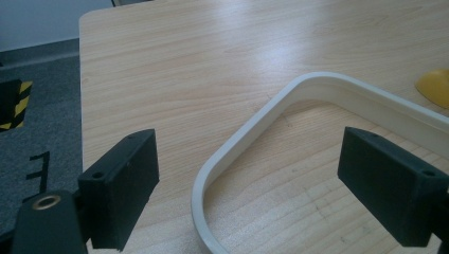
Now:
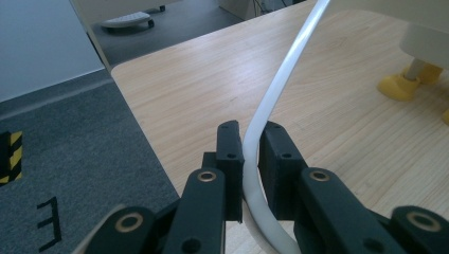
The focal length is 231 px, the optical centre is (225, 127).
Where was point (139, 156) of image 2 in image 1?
hidden
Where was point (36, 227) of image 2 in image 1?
[25, 177]
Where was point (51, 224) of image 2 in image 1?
[39, 178]
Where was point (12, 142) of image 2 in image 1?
[21, 90]
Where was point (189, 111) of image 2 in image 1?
[148, 76]
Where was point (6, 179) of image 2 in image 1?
[8, 125]
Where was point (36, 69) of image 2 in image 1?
[53, 20]
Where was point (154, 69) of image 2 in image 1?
[129, 21]
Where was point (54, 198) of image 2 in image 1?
[47, 153]
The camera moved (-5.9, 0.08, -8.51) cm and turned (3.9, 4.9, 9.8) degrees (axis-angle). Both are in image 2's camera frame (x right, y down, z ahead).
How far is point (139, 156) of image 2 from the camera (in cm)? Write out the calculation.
In image 1: hidden, so can't triangulate
Estimated depth ≈ 102.1 cm
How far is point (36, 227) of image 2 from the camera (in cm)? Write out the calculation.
In image 1: (25, 177)
Lens distortion: small
Corrected for the turn = (25, 177) rotated by (-3.9, -4.9, -9.8) degrees = (-3, 238)
Shift in x = -3 - 36 = -39 px
Pixels from centre = -3 - 225 = -228 px
Depth = (focal length × move right - pixels from centre × move ahead) / shift = (231 × (-5.9) - (-228) × (-8.51)) / (-39) = (-1362.9 - 1940.28) / (-39) = -3303.18 / (-39) = 84.7 cm
